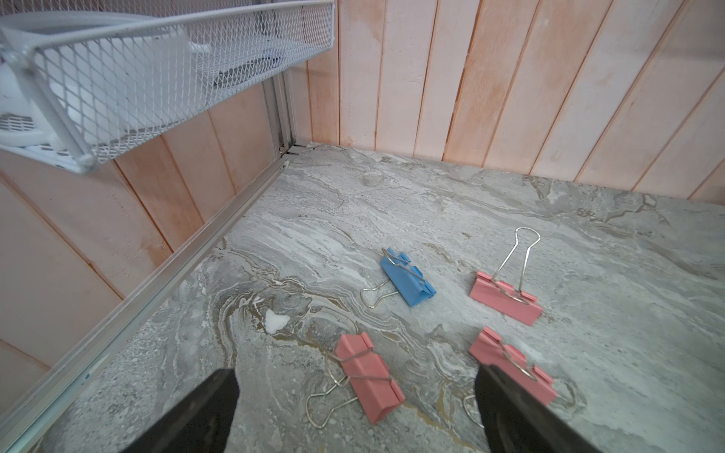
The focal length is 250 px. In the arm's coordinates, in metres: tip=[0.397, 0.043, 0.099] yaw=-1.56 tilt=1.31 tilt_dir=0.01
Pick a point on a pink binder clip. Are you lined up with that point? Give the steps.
Pink binder clip: at (494, 293)
Spot straight below the gripper: (354, 437)
Offset right in the image ≈ 0.118 m
Offset up in the image ≈ 0.089 m
Image right, in the arm's axes = (cos(yaw), sin(yaw)) = (cos(-1.56), sin(-1.56)) = (0.011, -1.000)
Image up, in the arm's axes = (-sin(yaw), cos(yaw)) = (1.000, 0.011)
Move = offset right · image right + offset up · image up = 0.118 · (0.011, -1.000) + 0.089 · (1.000, 0.011) = (0.090, -0.117) m
New position = tip + move = (0.397, 0.043) + (0.090, -0.117) = (0.487, -0.074) m
Length of the move = √(0.090² + (-0.117)²) = 0.148 m
Lined up (within 0.02 m)? 0.148 ≥ 0.02, so no
